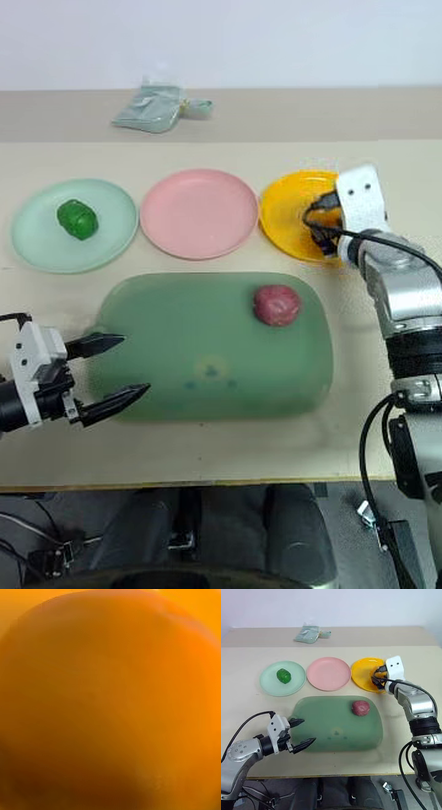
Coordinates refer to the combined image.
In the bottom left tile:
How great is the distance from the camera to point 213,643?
0.286 feet

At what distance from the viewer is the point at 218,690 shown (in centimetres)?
8.1

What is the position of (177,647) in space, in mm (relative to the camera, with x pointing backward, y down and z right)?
(-79, -11, 13)

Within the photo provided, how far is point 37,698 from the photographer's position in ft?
0.245

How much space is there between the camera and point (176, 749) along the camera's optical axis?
0.074 m

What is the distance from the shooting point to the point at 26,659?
0.079m

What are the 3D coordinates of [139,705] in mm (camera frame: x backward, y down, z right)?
(-74, 1, 5)

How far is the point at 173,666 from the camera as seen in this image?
0.254 feet

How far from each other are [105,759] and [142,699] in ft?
0.043

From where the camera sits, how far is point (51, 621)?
0.082m

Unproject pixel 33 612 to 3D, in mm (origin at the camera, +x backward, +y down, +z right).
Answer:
(-88, -20, -18)

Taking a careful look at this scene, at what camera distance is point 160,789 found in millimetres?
73

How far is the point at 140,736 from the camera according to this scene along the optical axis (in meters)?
0.072

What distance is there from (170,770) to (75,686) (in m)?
0.024

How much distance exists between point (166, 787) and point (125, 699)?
0.059ft

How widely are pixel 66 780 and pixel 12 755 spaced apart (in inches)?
0.49

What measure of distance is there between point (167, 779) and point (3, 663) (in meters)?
0.042
